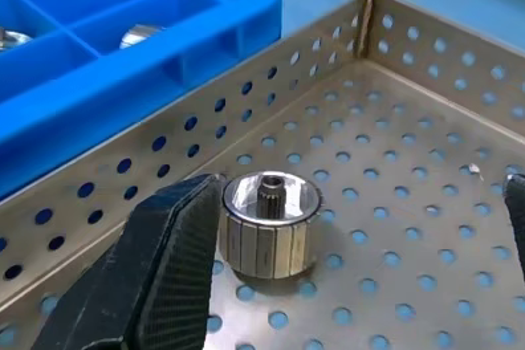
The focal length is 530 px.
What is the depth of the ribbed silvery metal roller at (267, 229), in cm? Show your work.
Actual size ≈ 3.4 cm
Edges: (261, 278), (276, 173)
Size in the image = √((276 - 261)² + (278 - 173)²) = 106 px
Depth = focal length · actual size / size in the image = 530 · 3.4 / 106 = 17.0 cm
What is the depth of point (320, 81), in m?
0.250
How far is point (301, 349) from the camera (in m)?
0.159
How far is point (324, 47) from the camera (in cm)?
23.9
